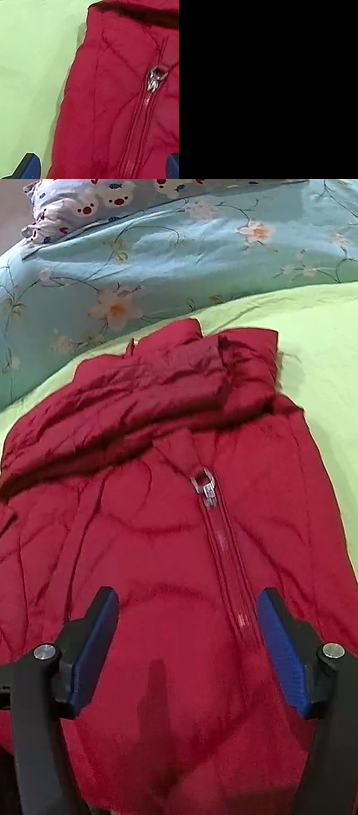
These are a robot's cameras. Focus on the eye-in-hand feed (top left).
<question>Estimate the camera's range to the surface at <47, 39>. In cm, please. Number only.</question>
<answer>26.2</answer>
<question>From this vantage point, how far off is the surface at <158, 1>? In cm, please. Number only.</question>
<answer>25.9</answer>
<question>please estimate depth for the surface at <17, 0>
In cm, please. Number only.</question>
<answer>30.0</answer>
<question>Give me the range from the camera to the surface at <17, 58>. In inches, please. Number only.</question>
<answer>9.3</answer>
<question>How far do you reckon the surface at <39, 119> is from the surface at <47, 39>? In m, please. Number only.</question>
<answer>0.113</answer>
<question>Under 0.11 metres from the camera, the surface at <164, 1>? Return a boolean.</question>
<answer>false</answer>
